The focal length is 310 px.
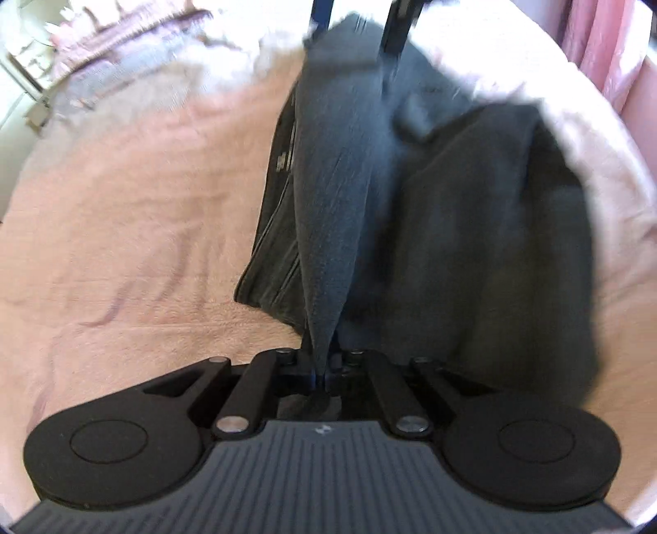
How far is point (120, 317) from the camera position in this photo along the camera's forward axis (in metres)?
0.248

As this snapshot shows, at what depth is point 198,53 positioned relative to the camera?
17.39 inches

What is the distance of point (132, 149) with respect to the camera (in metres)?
0.358

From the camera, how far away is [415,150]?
217mm

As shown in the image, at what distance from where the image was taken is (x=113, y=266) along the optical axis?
0.899 feet

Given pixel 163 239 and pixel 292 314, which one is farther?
pixel 163 239

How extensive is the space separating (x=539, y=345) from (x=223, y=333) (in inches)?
8.58

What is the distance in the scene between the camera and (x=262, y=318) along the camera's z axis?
0.226m

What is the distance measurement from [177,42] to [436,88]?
64.8cm

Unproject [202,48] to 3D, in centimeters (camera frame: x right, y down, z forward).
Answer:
(-23.5, -42.5, 44.8)

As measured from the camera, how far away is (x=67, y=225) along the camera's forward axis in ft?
1.126

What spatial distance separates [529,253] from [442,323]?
0.250ft

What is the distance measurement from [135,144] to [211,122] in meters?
0.144

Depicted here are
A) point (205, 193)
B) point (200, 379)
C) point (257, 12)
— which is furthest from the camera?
point (257, 12)

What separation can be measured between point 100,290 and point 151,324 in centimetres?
9.9

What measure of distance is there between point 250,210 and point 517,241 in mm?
215

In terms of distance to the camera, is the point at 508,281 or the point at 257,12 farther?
the point at 257,12

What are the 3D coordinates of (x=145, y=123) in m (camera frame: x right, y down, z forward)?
(-0.276, -0.226, 0.379)

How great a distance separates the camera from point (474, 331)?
0.170 metres

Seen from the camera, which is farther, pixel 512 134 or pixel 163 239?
pixel 163 239

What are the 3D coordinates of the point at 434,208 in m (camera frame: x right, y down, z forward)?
(0.072, -0.041, 0.193)

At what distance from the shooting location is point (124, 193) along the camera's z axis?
0.318 meters

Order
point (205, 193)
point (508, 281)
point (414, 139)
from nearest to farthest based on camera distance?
point (508, 281)
point (414, 139)
point (205, 193)
